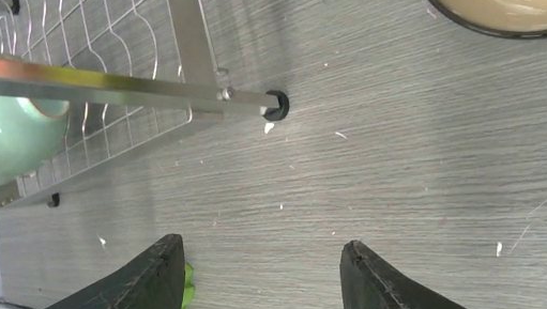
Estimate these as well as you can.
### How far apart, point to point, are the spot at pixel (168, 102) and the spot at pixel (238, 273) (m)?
0.183

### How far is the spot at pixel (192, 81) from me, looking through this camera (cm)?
28.5

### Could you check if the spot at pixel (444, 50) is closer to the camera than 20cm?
No.

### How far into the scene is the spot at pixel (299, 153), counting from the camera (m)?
0.346

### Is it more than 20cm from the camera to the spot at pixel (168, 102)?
Yes.

